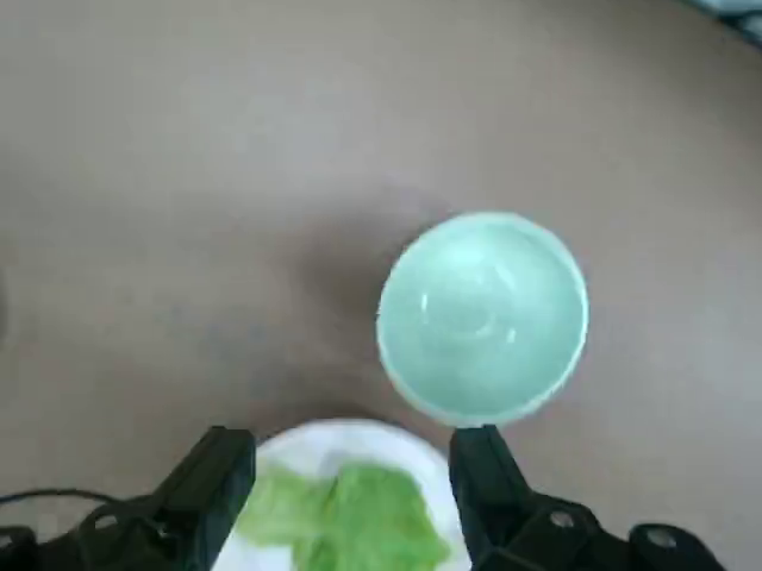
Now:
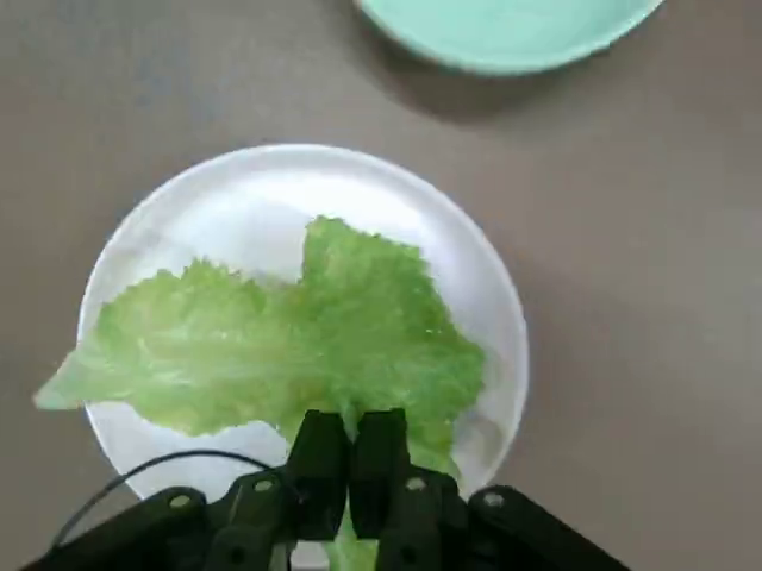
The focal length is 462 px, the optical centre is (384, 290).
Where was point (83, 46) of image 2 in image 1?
[222, 356]
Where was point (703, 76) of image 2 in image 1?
[581, 384]
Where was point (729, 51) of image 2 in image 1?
[595, 372]
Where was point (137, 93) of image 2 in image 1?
[251, 382]
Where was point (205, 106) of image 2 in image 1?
[292, 390]
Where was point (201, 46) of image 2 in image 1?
[293, 359]
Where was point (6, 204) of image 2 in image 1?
[161, 440]
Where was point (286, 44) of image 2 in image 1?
[343, 360]
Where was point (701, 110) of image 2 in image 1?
[581, 401]
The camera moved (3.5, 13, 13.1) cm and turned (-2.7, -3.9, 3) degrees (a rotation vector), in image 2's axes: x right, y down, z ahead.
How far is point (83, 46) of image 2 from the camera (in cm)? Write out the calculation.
In image 1: (222, 356)
Lens distortion: small
With the camera's turn undone = (222, 356) rotated by (2.7, 3.9, -3) degrees = (260, 340)
Parallax in y = 340 - 46 = 294 px
Pixels from centre = 340 - 290 = 50 px
Depth = (focal length * move down - pixels from centre * move ahead) / parallax = (462 * 13 - 50 * 13.1) / 294 = (6006 - 655) / 294 = 5351 / 294 = 18.2 cm
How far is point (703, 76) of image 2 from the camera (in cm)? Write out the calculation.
In image 1: (581, 384)
Lens distortion: small
With the camera's turn undone = (581, 384) rotated by (2.7, 3.9, -3) degrees = (622, 353)
Parallax in y = 353 - 76 = 277 px
Pixels from centre = 353 - 290 = 63 px
Depth = (focal length * move down - pixels from centre * move ahead) / parallax = (462 * 13 - 63 * 13.1) / 277 = (6006 - 825.3) / 277 = 5180.7 / 277 = 18.7 cm
